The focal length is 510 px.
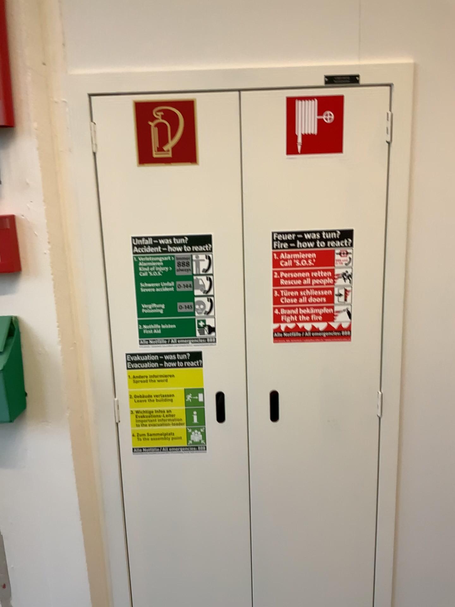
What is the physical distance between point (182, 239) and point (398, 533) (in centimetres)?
102

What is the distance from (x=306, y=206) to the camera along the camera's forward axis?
1232mm

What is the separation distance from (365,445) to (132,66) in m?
1.12

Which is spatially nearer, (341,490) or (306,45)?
(306,45)

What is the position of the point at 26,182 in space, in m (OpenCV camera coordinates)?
(-0.47, -0.27, 1.18)

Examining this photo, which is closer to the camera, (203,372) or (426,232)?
(426,232)

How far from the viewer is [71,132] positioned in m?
1.20

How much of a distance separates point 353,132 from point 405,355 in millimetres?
576

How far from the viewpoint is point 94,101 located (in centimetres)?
119

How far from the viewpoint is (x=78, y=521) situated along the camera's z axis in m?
1.37

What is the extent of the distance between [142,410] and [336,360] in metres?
0.53

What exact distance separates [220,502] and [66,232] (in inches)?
32.6

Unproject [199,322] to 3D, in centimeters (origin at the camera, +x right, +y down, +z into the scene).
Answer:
(-7, 7, 129)

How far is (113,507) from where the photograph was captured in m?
1.40

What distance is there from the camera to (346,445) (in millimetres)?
1353

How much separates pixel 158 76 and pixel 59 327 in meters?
0.65

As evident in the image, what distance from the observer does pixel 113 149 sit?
1.21 metres

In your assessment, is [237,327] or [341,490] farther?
[341,490]

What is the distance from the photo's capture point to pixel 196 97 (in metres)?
1.18

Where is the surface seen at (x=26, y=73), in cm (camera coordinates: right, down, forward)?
(-45, -50, 113)

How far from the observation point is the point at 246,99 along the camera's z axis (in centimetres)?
118
